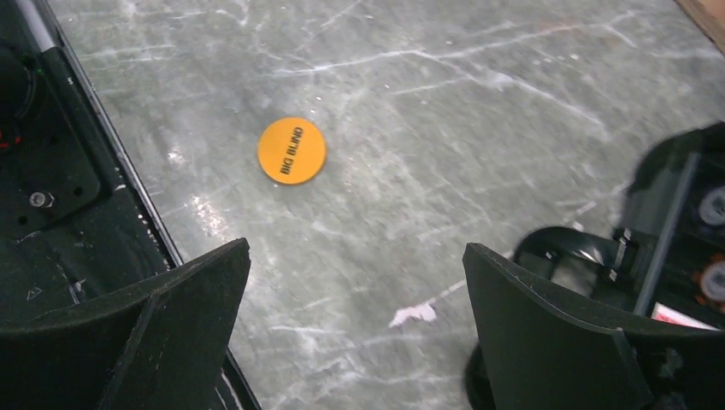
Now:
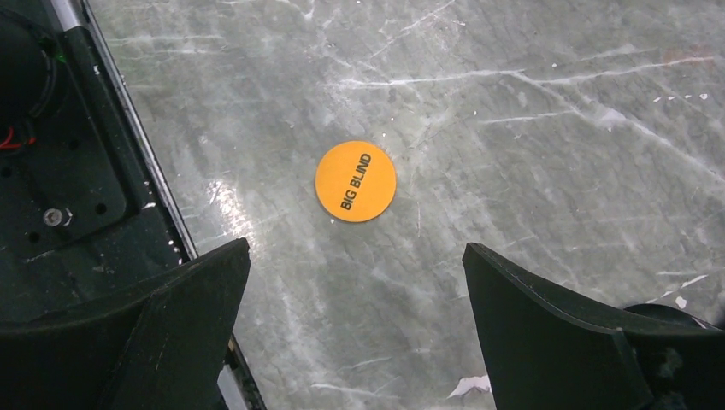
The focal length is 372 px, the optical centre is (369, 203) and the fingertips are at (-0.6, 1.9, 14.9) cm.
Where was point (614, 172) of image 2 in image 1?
[508, 123]
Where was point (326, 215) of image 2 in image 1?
[269, 181]
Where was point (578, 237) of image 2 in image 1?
[484, 179]
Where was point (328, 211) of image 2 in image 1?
[271, 177]
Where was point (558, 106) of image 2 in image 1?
[456, 74]
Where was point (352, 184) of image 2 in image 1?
[289, 152]
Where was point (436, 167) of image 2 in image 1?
[359, 133]
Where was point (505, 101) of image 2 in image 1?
[411, 74]
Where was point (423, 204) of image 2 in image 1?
[350, 164]
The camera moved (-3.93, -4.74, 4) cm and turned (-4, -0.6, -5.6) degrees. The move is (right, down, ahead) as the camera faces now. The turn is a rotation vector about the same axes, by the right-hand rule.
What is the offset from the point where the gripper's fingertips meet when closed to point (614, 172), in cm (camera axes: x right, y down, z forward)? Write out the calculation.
Same point in image 1: (508, 123)
Lens distortion: small
With the camera's turn undone = (508, 123) rotated by (4, 0.6, 5.6) degrees = (523, 110)
Shift in x = 523 − 614 = -91 px
Pixels from centre = 523 − 369 = 154 px
Depth = (focal length × move right − pixels from centre × move ahead) ÷ shift = (372 × (-3.93) − 154 × 4) ÷ (-91) = (-1461.96 − 616) ÷ (-91) = -2077.96 ÷ (-91) = 22.8 cm
Right of the camera ≈ 15.2 cm
Down from the camera ≈ -1.9 cm
From the fingertips = (right, down, depth) − fingertips = (15.2, -1.9, 22.8) − (-0.6, 1.9, 14.9) = (15.8, -3.8, 7.9) cm
Between the fingers? no
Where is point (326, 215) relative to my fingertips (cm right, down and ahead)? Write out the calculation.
Same point in image 1: (269, 181)
Lens distortion: small
With the camera's turn undone = (269, 181) rotated by (4, 0.6, 5.6) degrees = (276, 145)
Shift in y = 145 − 215 = -70 px
Pixels from centre = 145 − 203 = -58 px
Depth = (focal length × move down − pixels from centre × move ahead) ÷ shift = (372 × (-4.74) − (-58) × 4) ÷ (-70) = (-1763.28 − (-232)) ÷ (-70) = -1531.28 ÷ (-70) = 21.9 cm
Right of the camera = (x − centre x) × depth ÷ focal length = (326 − 369) × 21.9 ÷ 372 = -2.5 cm
Down from the camera = (y − centre y) × depth ÷ focal length = (215 − 203) × 21.9 ÷ 372 = 0.7 cm
From the fingertips = (right, down, depth) − fingertips = (-2.5, 0.7, 21.9) − (-0.6, 1.9, 14.9) = (-1.9, -1.2, 7.0) cm
Between the fingers? no
